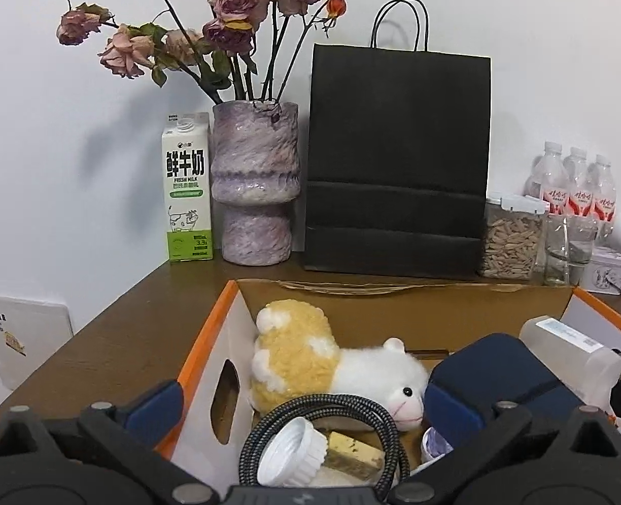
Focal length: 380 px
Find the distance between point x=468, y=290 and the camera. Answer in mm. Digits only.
311
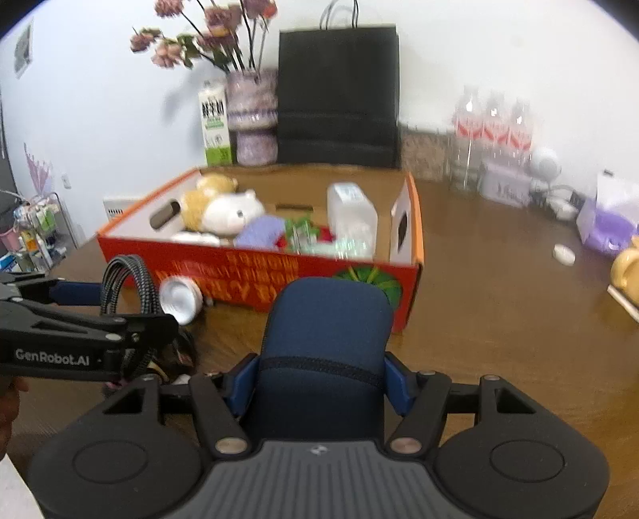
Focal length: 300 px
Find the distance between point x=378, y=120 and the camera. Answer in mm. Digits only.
514
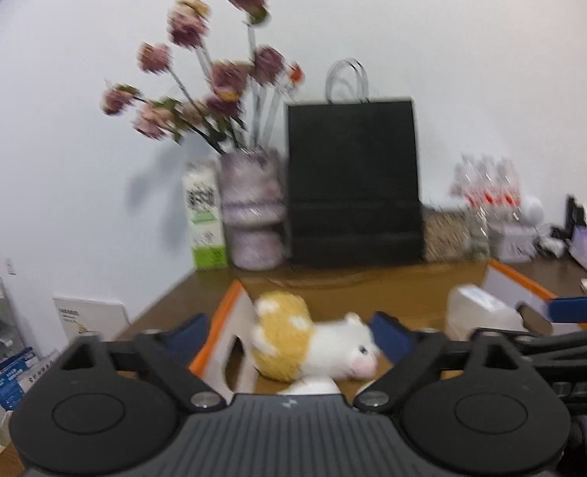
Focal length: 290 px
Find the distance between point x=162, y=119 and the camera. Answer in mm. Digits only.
444
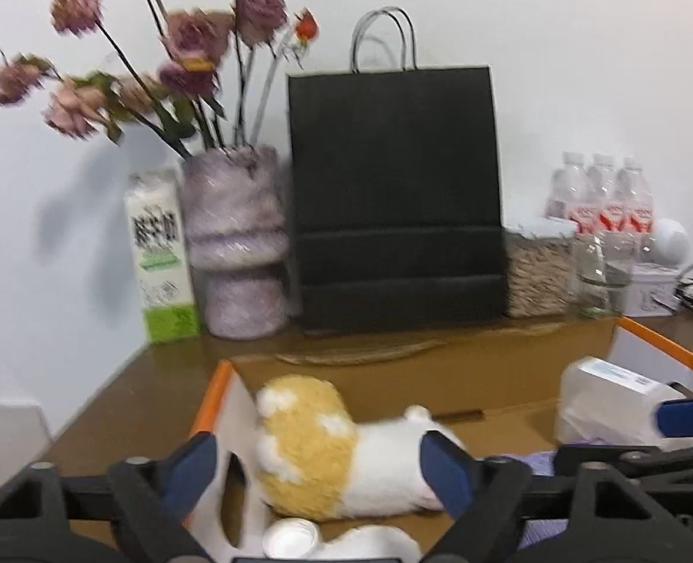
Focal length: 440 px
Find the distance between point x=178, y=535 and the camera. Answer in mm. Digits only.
62
